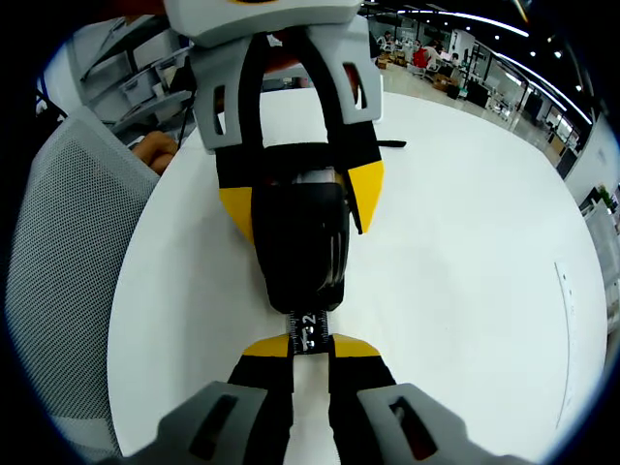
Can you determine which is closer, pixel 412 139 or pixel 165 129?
pixel 412 139

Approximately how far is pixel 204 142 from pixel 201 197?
0.400 ft

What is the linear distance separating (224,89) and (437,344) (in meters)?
0.207

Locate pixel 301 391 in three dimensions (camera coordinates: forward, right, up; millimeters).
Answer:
(104, -7, -96)

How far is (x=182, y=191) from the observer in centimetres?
20.0

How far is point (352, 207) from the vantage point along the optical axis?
0.117 metres

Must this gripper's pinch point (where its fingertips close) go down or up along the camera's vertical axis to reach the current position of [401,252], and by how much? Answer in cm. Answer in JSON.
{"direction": "up", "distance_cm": 5.2}

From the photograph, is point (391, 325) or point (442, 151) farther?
point (442, 151)

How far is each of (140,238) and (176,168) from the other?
11.6 cm

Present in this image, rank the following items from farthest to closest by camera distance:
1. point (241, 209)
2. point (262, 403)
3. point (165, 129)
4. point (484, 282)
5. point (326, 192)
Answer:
1. point (165, 129)
2. point (484, 282)
3. point (241, 209)
4. point (326, 192)
5. point (262, 403)

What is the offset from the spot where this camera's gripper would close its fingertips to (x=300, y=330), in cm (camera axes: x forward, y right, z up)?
(-1.0, -1.1, 0.7)

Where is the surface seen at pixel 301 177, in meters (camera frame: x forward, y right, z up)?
(0.083, -0.005, 0.026)

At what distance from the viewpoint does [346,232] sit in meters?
0.089

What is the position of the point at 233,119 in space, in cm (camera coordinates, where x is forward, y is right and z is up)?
(8.3, -3.9, 6.0)

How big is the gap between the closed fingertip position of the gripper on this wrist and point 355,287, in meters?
0.041

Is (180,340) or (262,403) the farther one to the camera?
(180,340)

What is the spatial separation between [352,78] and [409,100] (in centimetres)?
39.7

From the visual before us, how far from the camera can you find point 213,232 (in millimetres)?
168

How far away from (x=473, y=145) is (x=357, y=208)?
1.095 feet

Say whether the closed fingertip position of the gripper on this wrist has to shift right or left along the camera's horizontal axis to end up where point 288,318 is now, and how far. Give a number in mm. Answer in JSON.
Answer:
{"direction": "left", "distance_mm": 21}

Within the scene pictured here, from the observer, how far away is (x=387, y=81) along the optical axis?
241.6 centimetres

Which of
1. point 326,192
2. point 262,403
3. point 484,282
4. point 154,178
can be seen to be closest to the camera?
point 262,403

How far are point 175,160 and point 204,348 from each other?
0.265m

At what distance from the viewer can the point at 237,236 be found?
16.5 cm

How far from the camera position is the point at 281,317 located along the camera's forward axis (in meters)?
0.131

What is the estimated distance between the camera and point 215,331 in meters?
0.124

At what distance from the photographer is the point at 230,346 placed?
119mm
